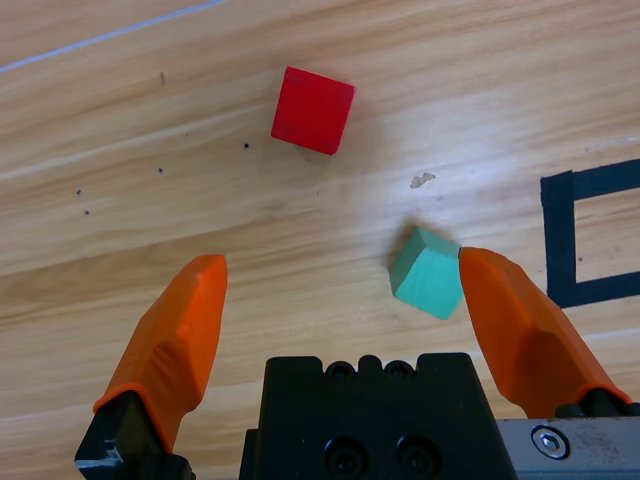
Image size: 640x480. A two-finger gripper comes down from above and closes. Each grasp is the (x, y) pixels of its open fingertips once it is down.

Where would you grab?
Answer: [[269, 96], [364, 124]]

